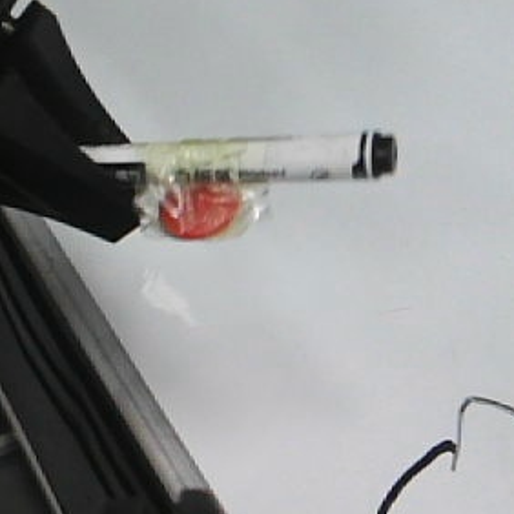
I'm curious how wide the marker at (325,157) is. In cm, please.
1.4 centimetres
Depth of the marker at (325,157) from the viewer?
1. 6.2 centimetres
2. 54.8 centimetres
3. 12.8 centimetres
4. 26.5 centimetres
4. 26.5 centimetres
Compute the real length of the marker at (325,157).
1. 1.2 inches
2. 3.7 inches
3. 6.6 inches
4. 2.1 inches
2. 3.7 inches
